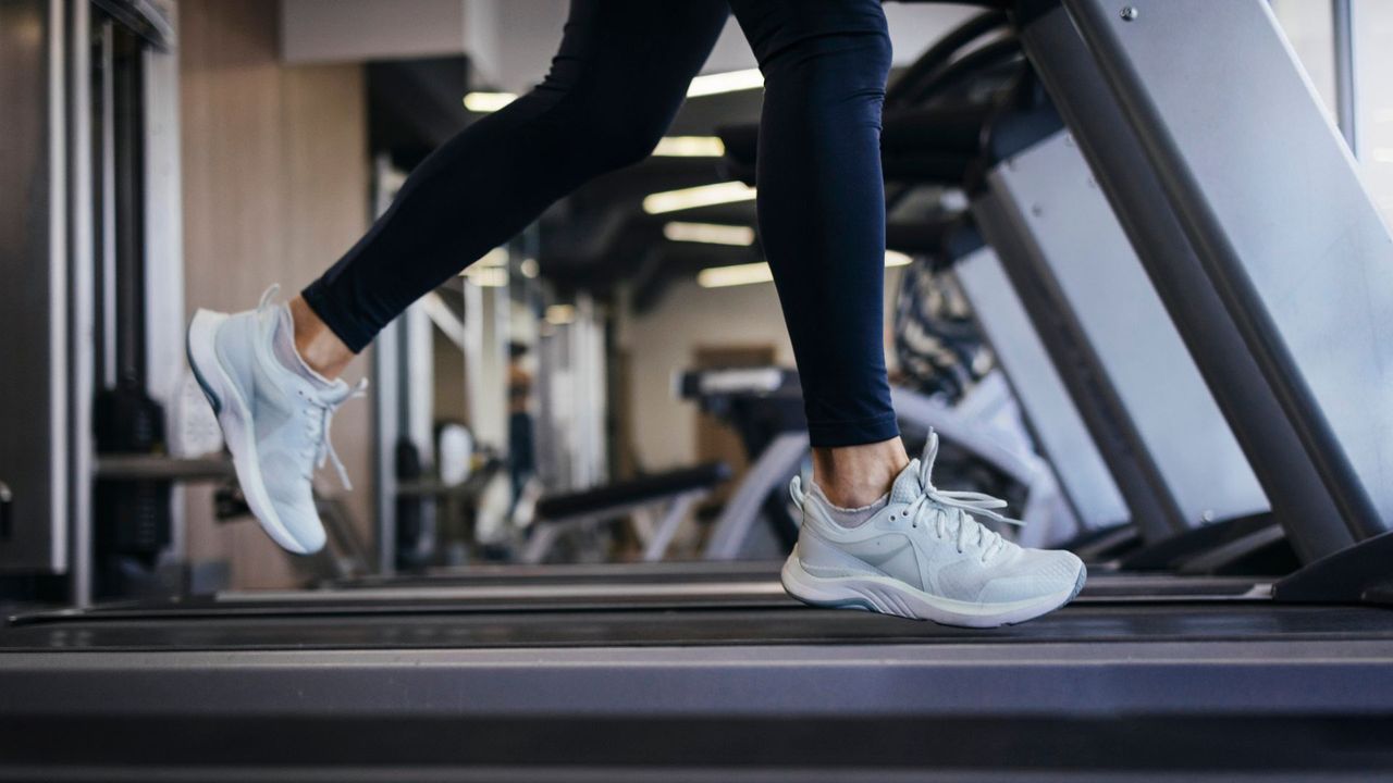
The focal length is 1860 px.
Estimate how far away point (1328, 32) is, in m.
2.300
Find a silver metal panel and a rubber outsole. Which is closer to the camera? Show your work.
Silver metal panel: pixel (1129, 332), depth ≈ 283.7 cm
Rubber outsole: pixel (914, 598), depth ≈ 174.1 cm
Depths: 174.1 < 283.7
Closer to the camera: rubber outsole
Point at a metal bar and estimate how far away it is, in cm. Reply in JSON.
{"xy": [1075, 364], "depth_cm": 312.2}
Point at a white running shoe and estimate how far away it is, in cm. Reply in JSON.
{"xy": [925, 559], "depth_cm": 173.6}
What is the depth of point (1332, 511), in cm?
202.3
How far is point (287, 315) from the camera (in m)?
1.931
